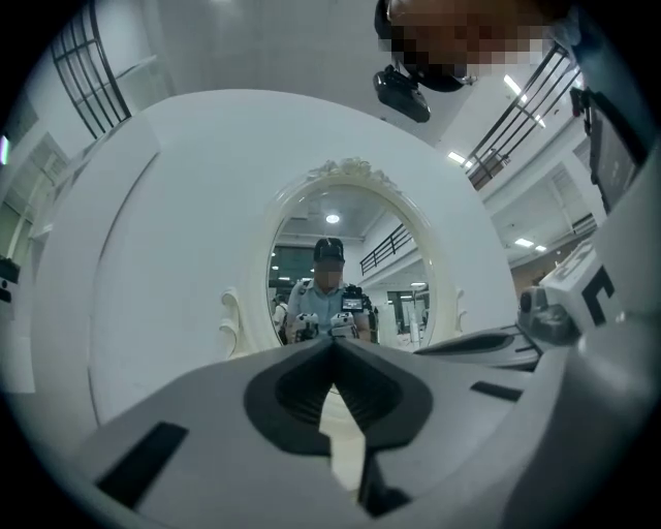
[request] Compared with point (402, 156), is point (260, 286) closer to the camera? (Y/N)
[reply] Y
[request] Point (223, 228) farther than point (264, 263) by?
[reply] 56 millimeters
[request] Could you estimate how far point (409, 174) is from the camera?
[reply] 541 millimeters
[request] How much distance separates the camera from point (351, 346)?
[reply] 92 millimeters
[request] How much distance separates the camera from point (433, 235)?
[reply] 415 millimeters
